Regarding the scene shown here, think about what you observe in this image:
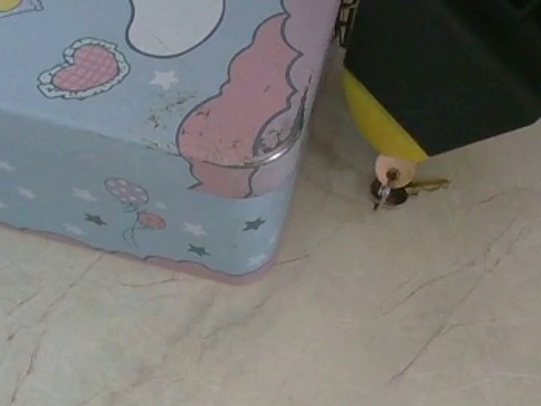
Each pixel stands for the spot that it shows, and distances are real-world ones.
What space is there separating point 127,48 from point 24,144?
0.034 metres

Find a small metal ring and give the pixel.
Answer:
(385, 194)

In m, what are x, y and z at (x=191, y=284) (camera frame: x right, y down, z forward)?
(-0.025, 0.026, 0.197)

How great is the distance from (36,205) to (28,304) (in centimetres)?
3.3

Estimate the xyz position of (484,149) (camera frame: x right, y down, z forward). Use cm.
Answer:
(8.3, -2.1, 22.9)

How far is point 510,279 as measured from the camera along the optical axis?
20.2 centimetres

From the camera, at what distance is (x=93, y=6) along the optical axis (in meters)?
0.154

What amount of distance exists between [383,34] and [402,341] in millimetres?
95

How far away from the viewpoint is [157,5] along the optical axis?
6.09 inches

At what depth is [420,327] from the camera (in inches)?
7.58

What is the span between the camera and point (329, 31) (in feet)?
0.504

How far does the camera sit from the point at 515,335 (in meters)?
0.192

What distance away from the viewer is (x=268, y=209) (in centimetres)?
15.8

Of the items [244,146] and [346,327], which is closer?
[244,146]

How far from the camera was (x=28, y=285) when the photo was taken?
196 mm

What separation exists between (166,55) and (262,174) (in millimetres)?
36

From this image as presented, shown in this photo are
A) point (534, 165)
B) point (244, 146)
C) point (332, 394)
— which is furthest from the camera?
point (534, 165)

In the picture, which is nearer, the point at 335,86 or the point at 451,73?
the point at 451,73
